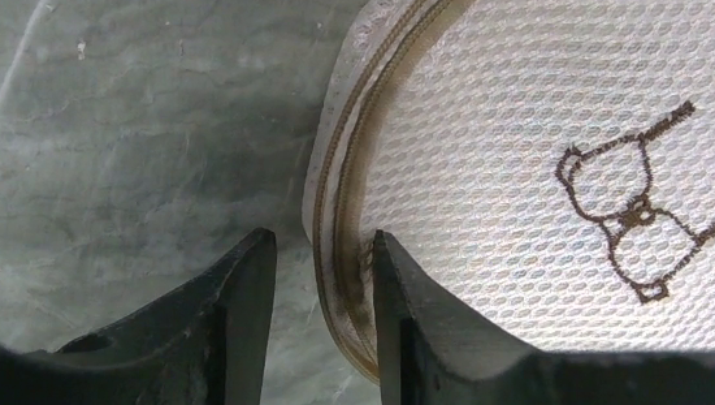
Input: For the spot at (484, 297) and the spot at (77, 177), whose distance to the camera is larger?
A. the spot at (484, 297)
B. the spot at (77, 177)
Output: A.
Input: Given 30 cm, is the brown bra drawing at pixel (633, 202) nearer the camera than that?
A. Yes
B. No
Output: A.
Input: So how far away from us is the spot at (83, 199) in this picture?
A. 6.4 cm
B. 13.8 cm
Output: B.
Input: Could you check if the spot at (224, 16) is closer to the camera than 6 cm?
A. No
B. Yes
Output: A.
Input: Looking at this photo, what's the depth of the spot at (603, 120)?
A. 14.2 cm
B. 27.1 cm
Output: A.
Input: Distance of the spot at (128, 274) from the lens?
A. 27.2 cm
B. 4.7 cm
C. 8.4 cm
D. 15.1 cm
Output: D.
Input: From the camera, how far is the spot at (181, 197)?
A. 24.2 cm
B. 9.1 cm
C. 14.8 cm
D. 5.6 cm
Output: C.
